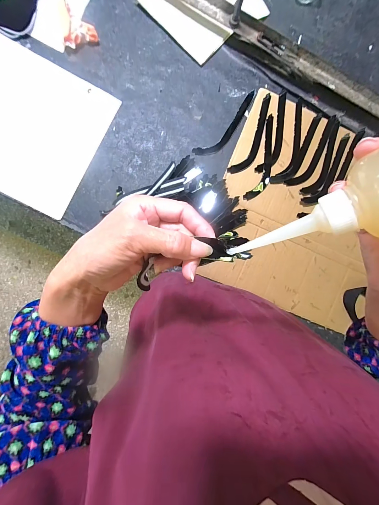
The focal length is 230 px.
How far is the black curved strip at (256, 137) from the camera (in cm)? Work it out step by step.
Opposite edges: (270, 93), (229, 173)
Real size: about 21.9 cm
Size in the image = sqrt((270 - 229)^2 + (173 - 93)^2) = 90 px
Depth = focal length * real size / size in the image = 230 * 21.9 / 90 = 56.0 cm
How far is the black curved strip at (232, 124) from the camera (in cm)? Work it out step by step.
Opposite edges: (254, 93), (194, 154)
Real size: about 21.1 cm
Size in the image = sqrt((254 - 194)^2 + (154 - 93)^2) = 86 px
Depth = focal length * real size / size in the image = 230 * 21.1 / 86 = 56.4 cm
